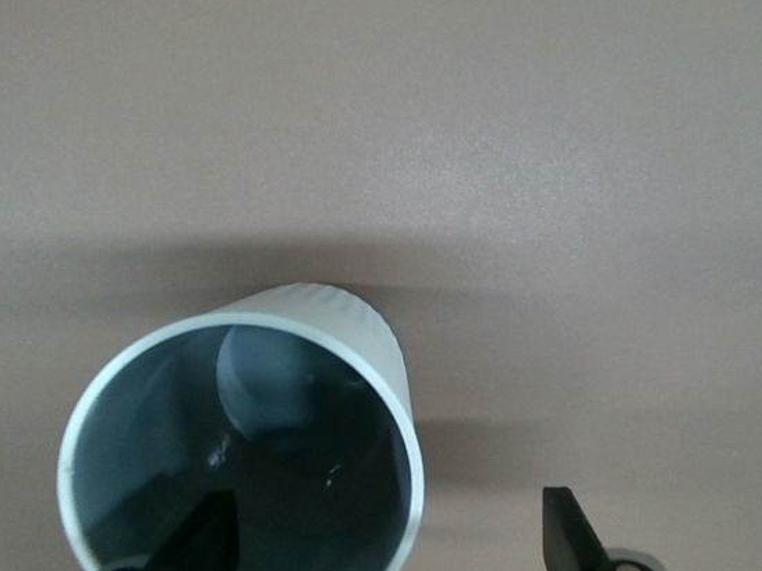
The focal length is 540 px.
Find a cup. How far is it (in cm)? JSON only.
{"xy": [269, 399], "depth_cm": 21.3}
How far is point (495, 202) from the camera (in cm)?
20.7
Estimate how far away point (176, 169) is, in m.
0.199
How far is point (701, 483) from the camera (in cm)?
22.8
